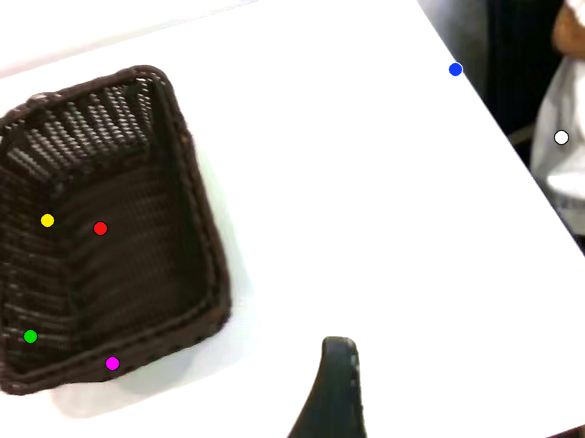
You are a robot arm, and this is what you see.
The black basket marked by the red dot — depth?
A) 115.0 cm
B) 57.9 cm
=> B
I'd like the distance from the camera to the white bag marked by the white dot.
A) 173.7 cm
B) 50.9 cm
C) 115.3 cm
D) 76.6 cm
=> D
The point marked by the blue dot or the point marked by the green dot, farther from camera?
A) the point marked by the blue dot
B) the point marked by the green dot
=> A
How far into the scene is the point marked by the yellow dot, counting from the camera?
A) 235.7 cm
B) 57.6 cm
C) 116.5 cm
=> B
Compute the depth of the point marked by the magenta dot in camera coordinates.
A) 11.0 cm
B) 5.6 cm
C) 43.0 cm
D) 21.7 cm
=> C
